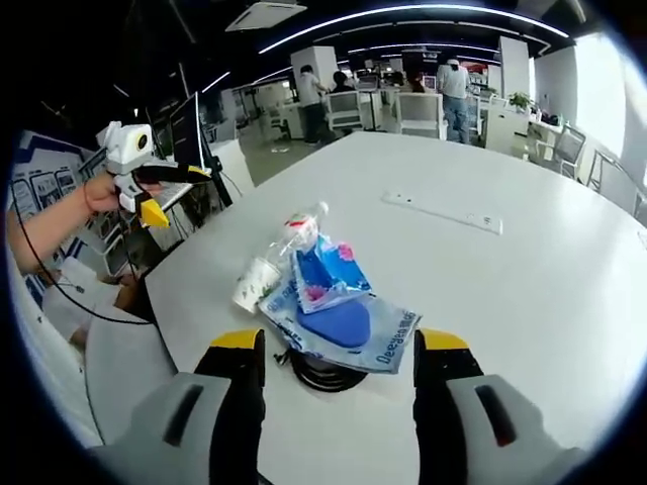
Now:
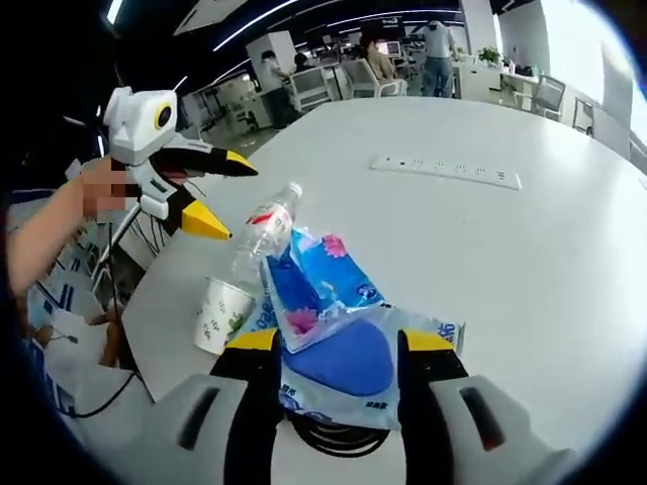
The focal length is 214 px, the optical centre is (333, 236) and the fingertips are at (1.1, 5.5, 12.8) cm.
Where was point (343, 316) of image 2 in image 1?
[344, 293]
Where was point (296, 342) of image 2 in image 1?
[309, 305]
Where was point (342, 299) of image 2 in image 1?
[345, 281]
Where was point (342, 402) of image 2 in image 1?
[332, 349]
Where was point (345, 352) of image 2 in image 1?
[340, 318]
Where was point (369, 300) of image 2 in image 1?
[362, 288]
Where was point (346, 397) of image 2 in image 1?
[335, 346]
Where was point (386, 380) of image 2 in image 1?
[364, 339]
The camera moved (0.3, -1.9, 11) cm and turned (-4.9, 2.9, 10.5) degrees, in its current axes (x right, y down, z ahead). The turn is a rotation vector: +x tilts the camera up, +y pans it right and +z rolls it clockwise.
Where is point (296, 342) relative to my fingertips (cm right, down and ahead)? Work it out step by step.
Match in image 1: (309, 305)
Lens distortion: too large to triangulate
Depth by eye ≈ 17.3 cm
Right of the camera ≈ -3.3 cm
Down from the camera ≈ 9.5 cm
From the fingertips = (right, down, depth) − fingertips = (-3.3, 9.5, 17.3) − (1.1, 5.5, 12.8) = (-4.4, 4.0, 4.5) cm
Is that point where the fingertips would close? no
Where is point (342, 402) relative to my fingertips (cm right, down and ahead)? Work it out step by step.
Match in image 1: (332, 349)
Lens distortion: too large to triangulate
Depth by eye ≈ 13.3 cm
Right of the camera ≈ 0.7 cm
Down from the camera ≈ 13.4 cm
From the fingertips = (right, down, depth) − fingertips = (0.7, 13.4, 13.3) − (1.1, 5.5, 12.8) = (-0.4, 7.9, 0.5) cm
Is that point where the fingertips would close? no
